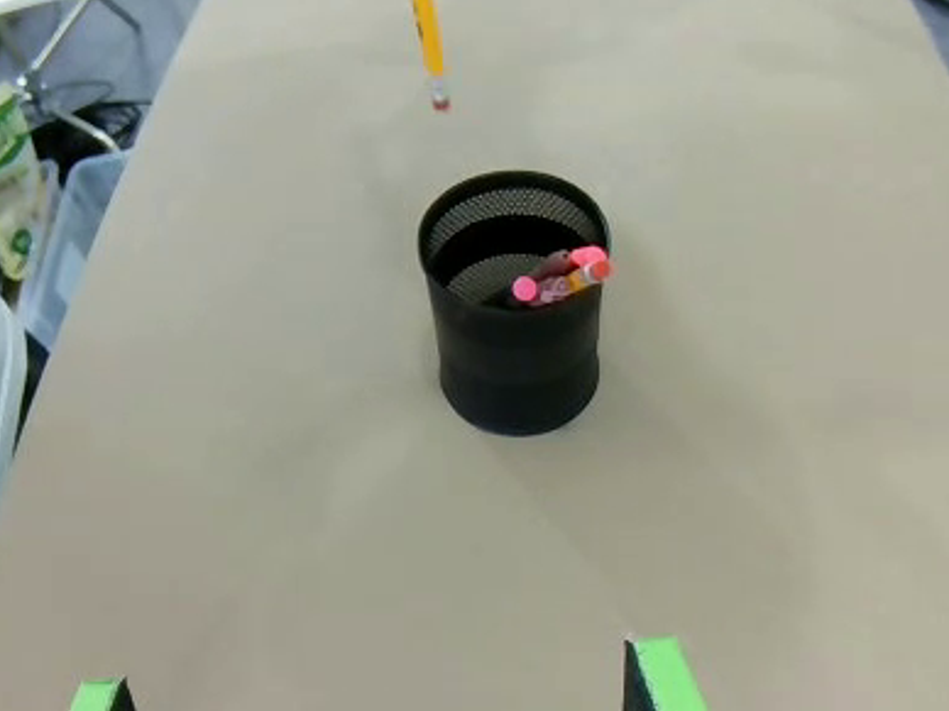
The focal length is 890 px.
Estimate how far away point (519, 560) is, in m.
0.401
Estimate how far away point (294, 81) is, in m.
0.610
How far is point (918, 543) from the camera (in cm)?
36.6
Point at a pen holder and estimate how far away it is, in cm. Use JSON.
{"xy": [519, 367], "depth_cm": 38.7}
